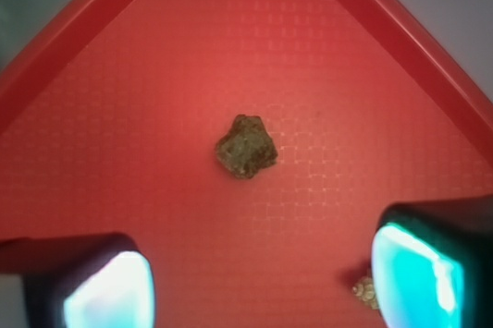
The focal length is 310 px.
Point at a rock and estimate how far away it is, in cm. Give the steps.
Position in the image: (247, 146)
Edges: (218, 162), (267, 133)
Apparent size = sqrt((267 - 218)^2 + (162 - 133)^2) = 57 px
Physical size: about 3.1 cm
Depth = focal length * physical size / apparent size = 310 * 3.1 / 57 = 16.9 cm
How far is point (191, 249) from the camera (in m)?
0.175
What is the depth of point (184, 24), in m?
0.181
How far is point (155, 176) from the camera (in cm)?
17.6
